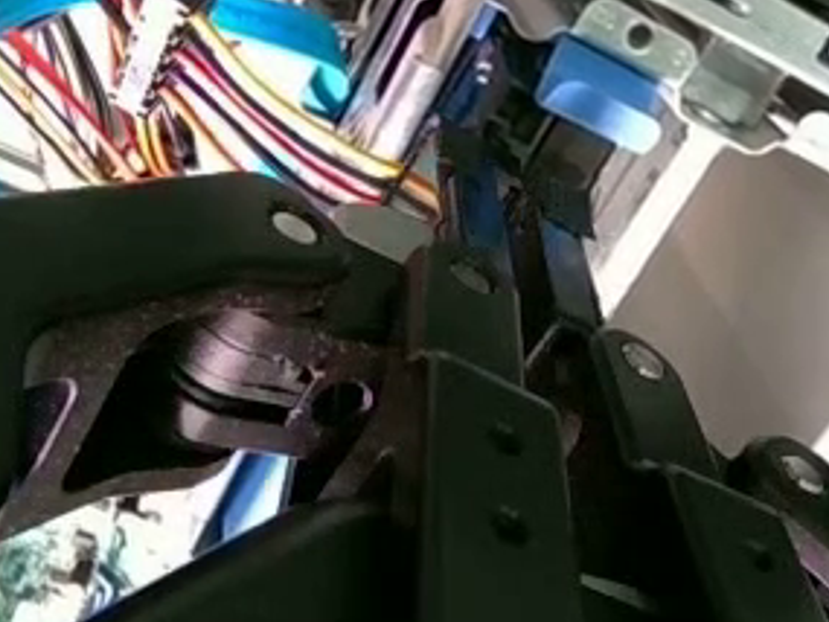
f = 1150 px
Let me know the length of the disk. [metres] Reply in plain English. The longest side of the disk is approximately 0.018 meters.
